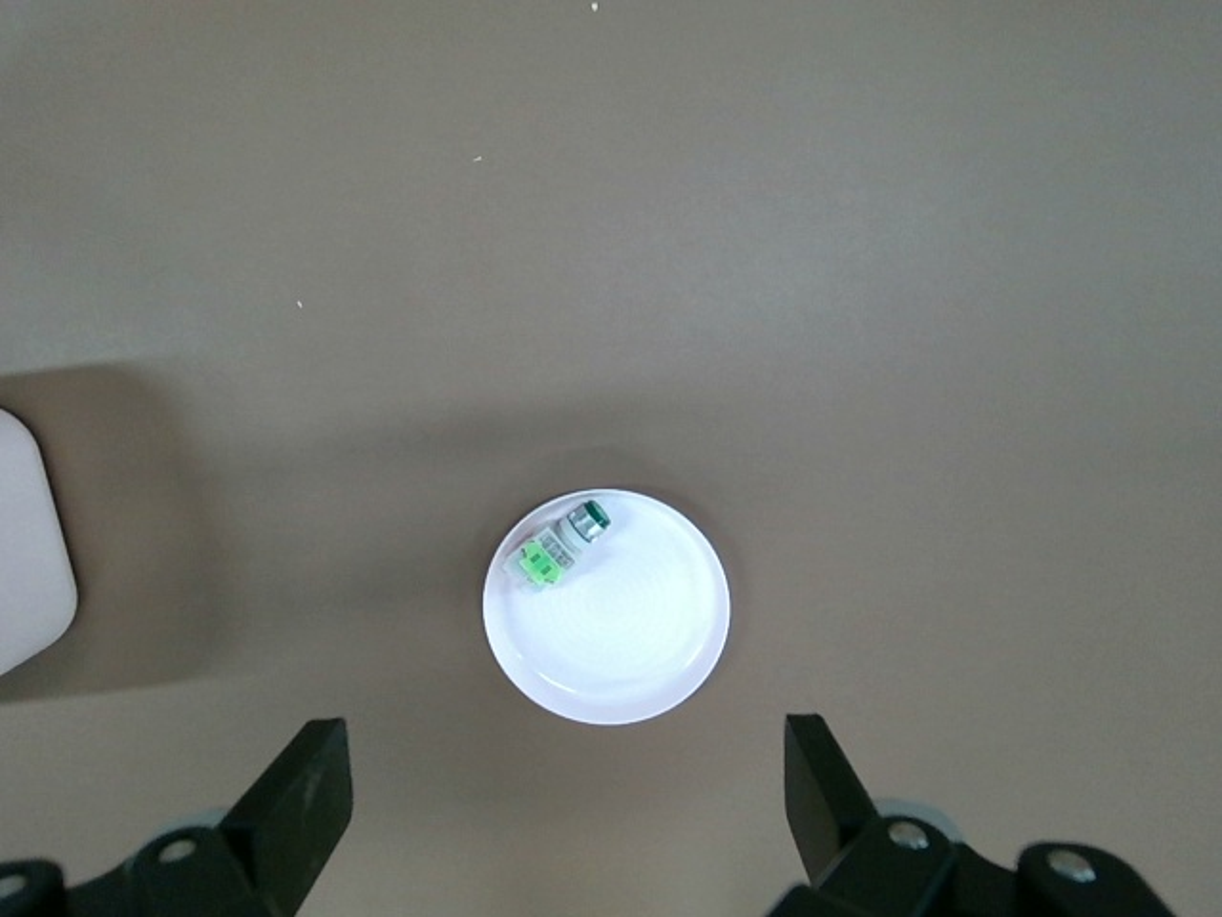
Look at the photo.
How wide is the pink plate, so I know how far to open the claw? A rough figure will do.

186 mm

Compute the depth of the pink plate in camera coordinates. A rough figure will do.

568 mm

